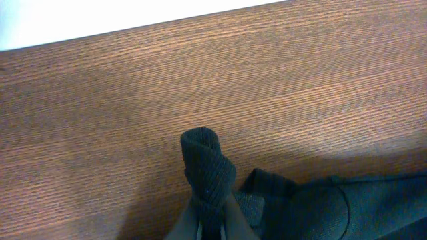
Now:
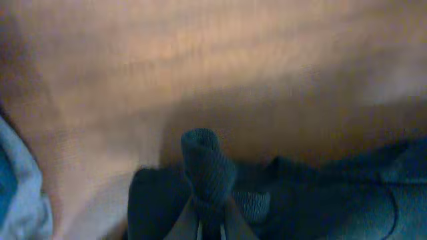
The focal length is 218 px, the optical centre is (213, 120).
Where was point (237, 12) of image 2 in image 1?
[219, 89]
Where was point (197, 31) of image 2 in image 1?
[171, 109]
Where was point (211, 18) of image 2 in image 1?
[188, 95]
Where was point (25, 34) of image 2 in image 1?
out of view
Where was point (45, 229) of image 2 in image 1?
out of view
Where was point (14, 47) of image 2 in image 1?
out of view
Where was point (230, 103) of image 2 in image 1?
hidden
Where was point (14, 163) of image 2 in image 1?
out of view
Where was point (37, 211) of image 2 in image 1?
out of view
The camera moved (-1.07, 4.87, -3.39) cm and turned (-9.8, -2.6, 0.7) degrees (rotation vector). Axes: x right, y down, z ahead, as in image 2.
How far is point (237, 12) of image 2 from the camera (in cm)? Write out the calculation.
Same point in image 1: (219, 89)
Lens distortion: small
Without the rotation = (219, 89) rotated by (9.8, 2.6, -0.7) degrees = (229, 49)
Disparity in y = 49 - 12 = 37 px
Pixels from centre = 49 - 120 = -71 px
Depth = (focal length * move down - pixels from centre * move ahead) / disparity = (218 * 4.87 - (-71) * (-3.39)) / 37 = (1061.66 - 240.69) / 37 = 820.97 / 37 = 22.2 cm
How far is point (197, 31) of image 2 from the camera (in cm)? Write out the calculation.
Same point in image 1: (171, 109)
Lens distortion: small
Without the rotation = (171, 109) rotated by (9.8, 2.6, -0.7) degrees = (180, 72)
Disparity in y = 72 - 31 = 41 px
Pixels from centre = 72 - 120 = -48 px
Depth = (focal length * move down - pixels from centre * move ahead) / disparity = (218 * 4.87 - (-48) * (-3.39)) / 41 = (1061.66 - 162.72) / 41 = 898.94 / 41 = 21.9 cm
